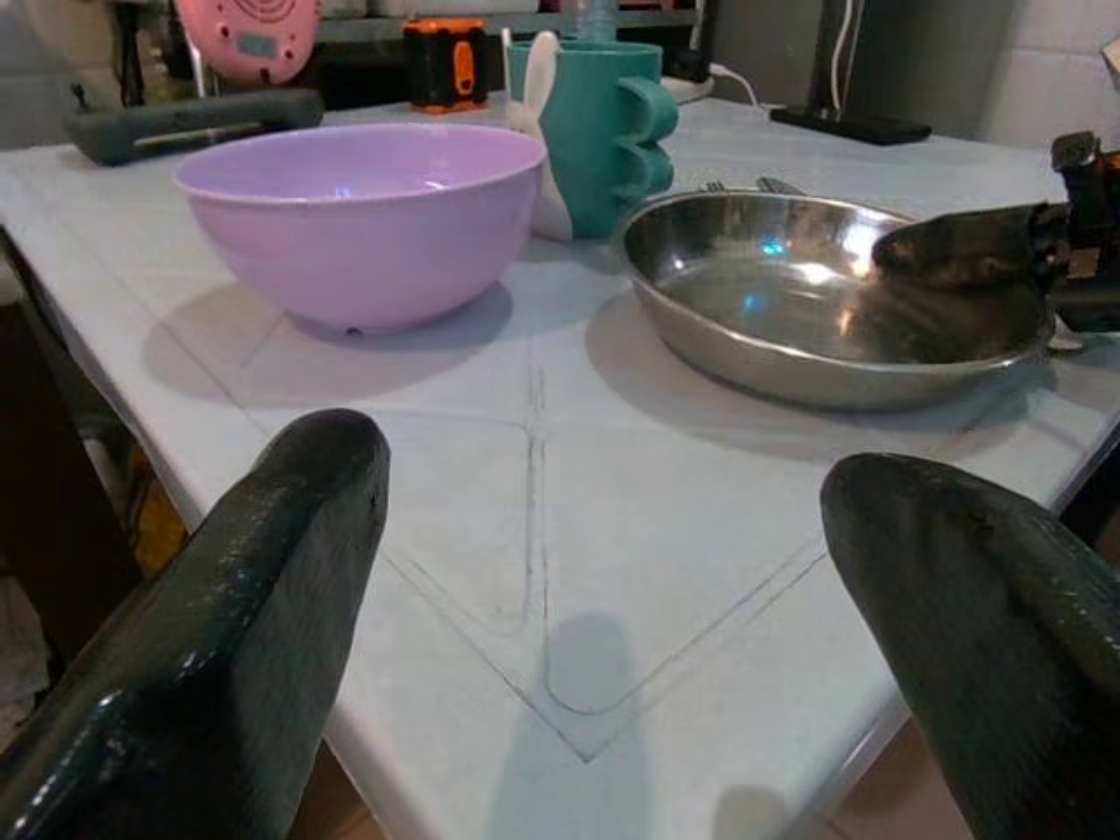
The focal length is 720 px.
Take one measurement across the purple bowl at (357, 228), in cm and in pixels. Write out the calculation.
Physical span: about 12.0 cm
Edge pixels: (202, 228), (529, 228)
Apparent span = 529 - 202 = 327 px
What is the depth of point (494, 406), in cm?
24.7
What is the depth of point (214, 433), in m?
0.235
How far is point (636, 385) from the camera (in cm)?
25.9
